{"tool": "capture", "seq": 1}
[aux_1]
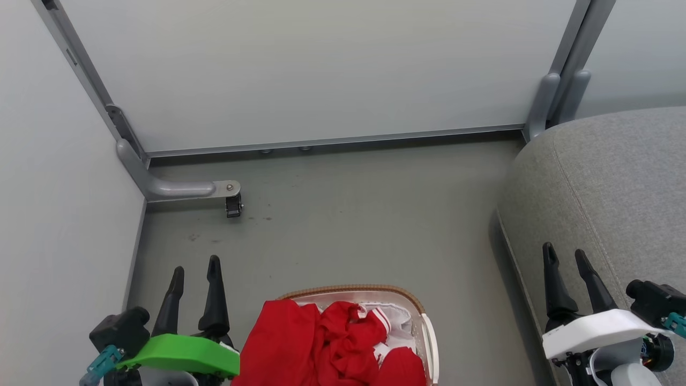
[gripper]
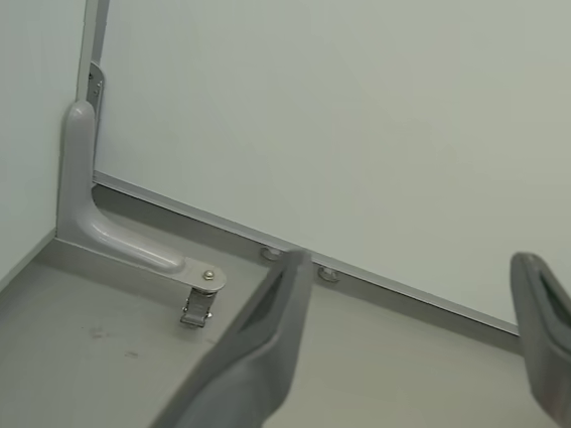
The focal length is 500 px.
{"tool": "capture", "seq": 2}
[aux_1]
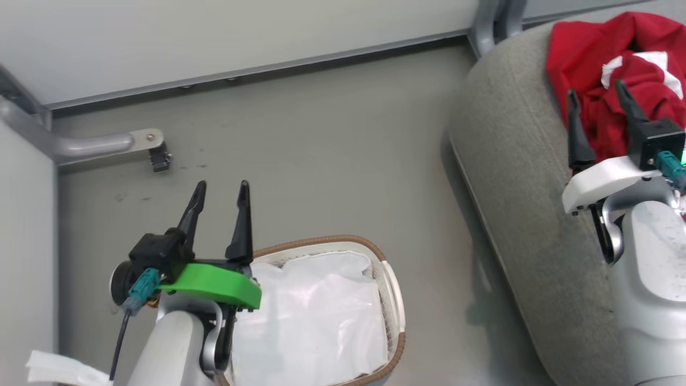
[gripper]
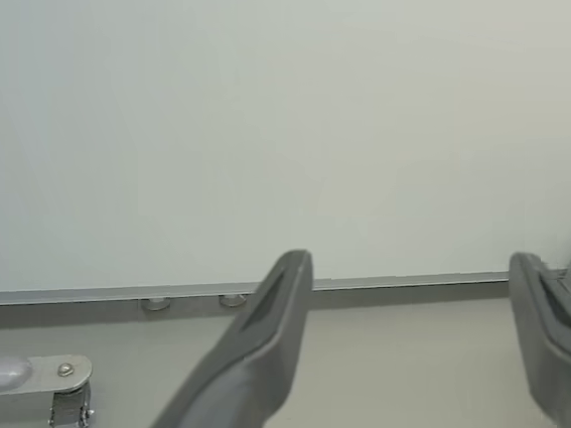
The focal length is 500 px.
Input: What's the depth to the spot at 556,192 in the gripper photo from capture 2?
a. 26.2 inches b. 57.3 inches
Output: a
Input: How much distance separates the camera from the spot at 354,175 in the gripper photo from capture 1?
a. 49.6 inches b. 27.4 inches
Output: b
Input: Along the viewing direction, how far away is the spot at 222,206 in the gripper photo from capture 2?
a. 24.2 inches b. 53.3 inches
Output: a
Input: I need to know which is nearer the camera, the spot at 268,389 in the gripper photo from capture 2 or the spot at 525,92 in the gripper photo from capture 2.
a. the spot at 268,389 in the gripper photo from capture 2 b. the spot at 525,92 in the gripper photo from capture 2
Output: a
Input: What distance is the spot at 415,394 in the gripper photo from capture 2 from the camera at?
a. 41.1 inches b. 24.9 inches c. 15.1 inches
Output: b
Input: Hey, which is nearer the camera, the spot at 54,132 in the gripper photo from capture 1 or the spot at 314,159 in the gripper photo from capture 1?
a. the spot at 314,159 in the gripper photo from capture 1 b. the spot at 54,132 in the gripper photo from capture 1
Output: b
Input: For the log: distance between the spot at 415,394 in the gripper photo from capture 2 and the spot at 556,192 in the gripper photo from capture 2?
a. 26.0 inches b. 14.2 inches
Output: b
